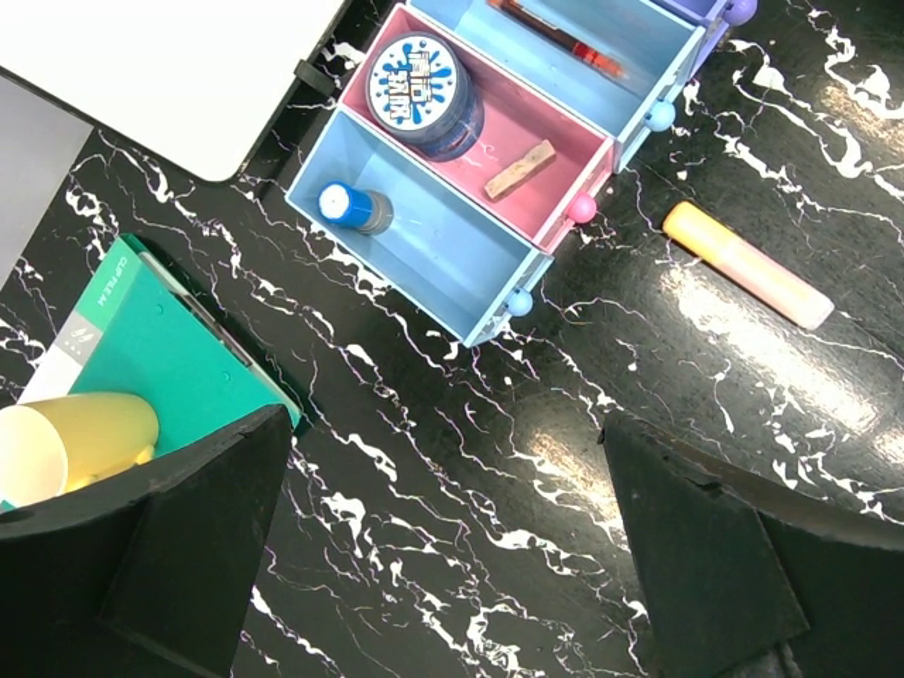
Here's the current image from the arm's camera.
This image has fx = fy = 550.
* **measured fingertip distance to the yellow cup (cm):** 37.8
